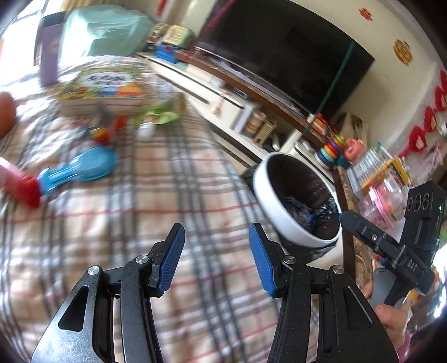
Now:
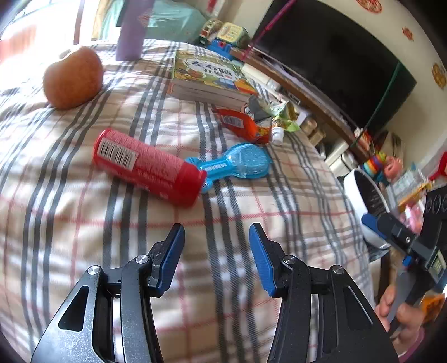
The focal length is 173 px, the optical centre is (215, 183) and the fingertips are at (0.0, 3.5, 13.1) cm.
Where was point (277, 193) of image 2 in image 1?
[113, 192]
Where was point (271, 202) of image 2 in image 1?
[102, 201]
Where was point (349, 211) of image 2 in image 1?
[245, 205]
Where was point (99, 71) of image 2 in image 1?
[11, 107]
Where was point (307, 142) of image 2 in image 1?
[195, 132]
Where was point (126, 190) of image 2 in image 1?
[8, 197]
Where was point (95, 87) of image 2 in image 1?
[8, 122]
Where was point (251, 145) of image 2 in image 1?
[98, 147]
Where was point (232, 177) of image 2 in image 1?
[74, 181]
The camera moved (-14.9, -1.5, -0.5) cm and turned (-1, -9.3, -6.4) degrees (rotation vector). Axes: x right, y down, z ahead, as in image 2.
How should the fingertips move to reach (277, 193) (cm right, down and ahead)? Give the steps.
Same point in image 1: (113, 192)
Lens distortion: too large to triangulate
Depth by eye ≈ 18.1 cm
Right of the camera ≈ 6.8 cm
Down from the camera ≈ 1.1 cm
From the fingertips = (right, down, depth) - fingertips = (6.8, 1.1, 18.1) - (0.0, 3.5, 13.1) = (6.8, -2.4, 5.0) cm
Between the fingers? no
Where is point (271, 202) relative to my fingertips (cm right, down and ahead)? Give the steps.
Same point in image 1: (102, 201)
Lens distortion: too large to triangulate
Depth by eye ≈ 17.0 cm
Right of the camera ≈ 5.8 cm
Down from the camera ≈ 1.9 cm
From the fingertips = (right, down, depth) - fingertips = (5.8, 1.9, 17.0) - (0.0, 3.5, 13.1) = (5.8, -1.6, 3.9) cm
Between the fingers? no
